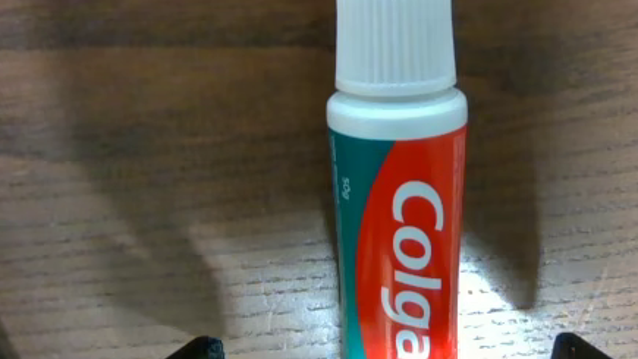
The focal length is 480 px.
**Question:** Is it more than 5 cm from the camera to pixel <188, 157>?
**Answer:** Yep

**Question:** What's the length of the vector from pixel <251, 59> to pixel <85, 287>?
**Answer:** 5.9 cm

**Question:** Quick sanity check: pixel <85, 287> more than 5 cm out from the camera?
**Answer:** Yep

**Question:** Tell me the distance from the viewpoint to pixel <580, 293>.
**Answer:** 9.8 cm

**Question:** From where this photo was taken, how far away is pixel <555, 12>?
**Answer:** 7.9 cm

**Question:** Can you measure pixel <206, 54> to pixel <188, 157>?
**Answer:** 1.9 cm

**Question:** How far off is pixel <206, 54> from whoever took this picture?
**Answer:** 8.6 cm

